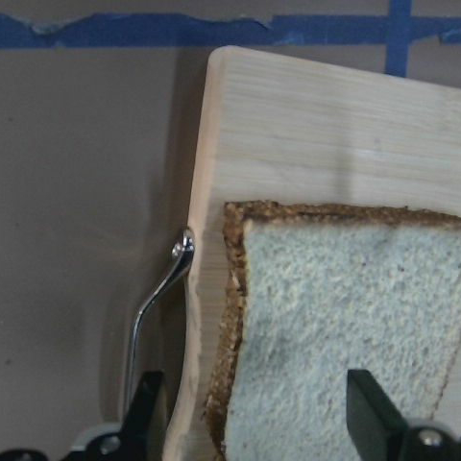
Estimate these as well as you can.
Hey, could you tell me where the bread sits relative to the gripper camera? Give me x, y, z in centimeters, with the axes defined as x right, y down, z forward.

(4.1, 2.0, 15.8)

